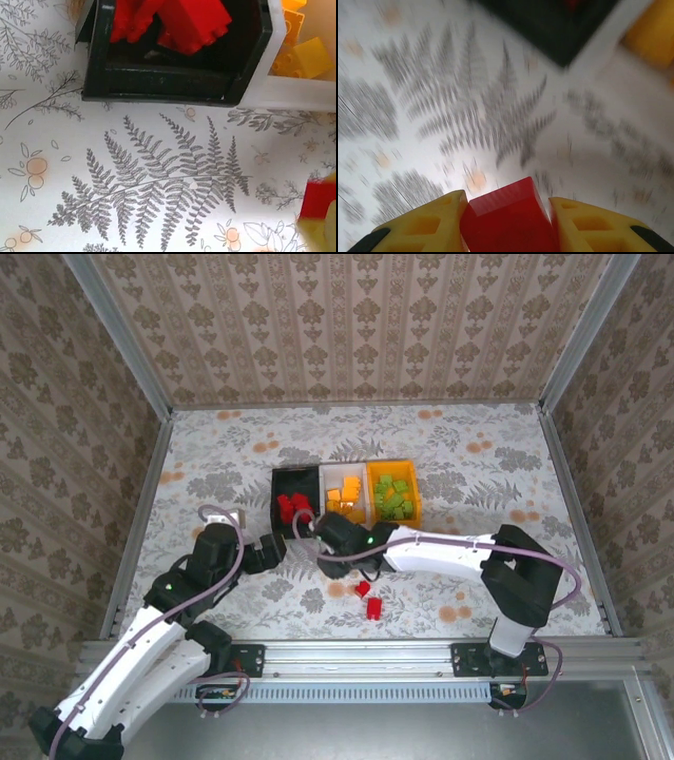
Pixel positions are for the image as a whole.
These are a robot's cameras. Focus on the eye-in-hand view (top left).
depth of the black bin seen at (x=163, y=86)
A rough figure will do.
Roughly 23 centimetres from the viewpoint.
Is the closest approach of the TCP's axis to the black bin seen at (x=163, y=86) within 1 centimetre? (Y/N)
N.
